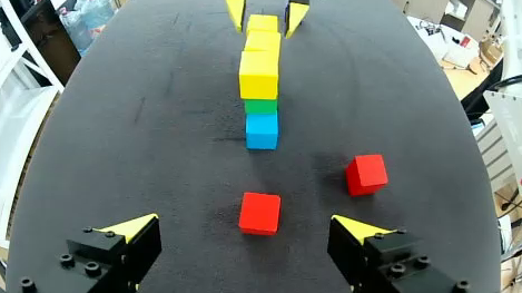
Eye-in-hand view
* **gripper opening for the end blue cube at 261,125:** 0.029 m
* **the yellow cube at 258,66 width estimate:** 0.029 m
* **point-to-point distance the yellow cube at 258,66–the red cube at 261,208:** 0.114 m
